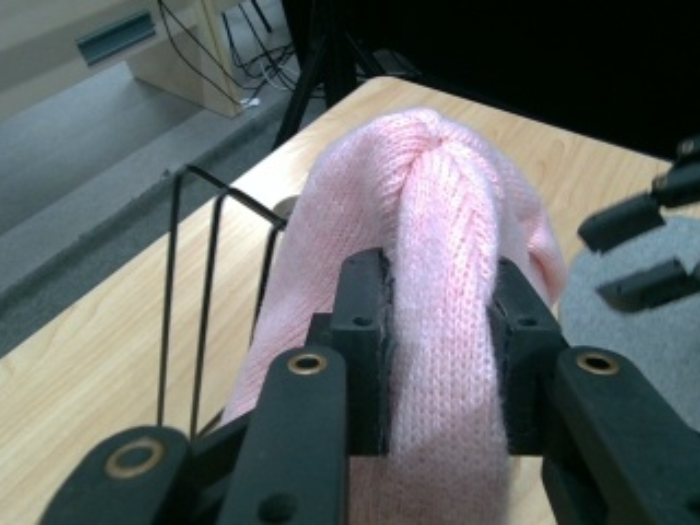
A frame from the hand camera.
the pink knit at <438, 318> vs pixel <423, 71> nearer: the pink knit at <438, 318>
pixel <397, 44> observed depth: 153 cm
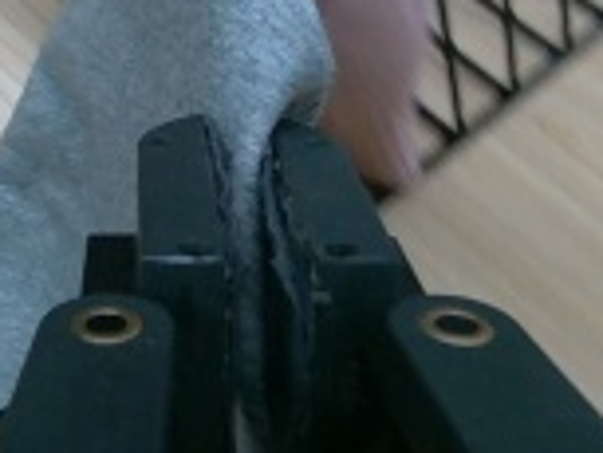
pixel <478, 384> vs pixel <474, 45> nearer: pixel <478, 384>
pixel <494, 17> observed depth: 36 cm
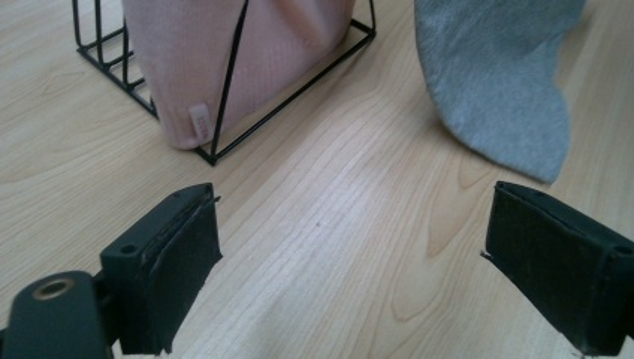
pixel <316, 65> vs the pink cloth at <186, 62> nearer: the pink cloth at <186, 62>
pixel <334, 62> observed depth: 27 cm
